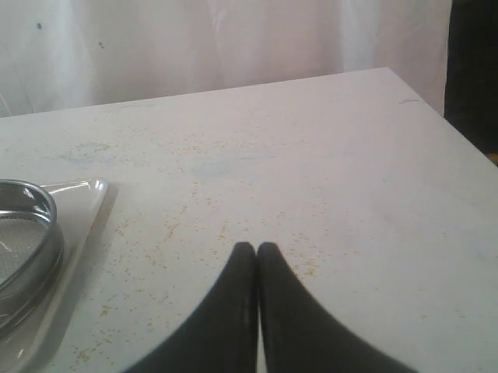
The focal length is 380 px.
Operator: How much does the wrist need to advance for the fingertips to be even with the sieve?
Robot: The sieve is 6.0in ahead.
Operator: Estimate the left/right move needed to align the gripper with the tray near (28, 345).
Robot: It comes to 6.5in to the left.
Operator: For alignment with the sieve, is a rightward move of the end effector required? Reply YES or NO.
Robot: NO
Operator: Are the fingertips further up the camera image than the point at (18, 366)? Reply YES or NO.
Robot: YES.
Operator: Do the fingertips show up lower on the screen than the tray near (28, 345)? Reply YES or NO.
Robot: NO.
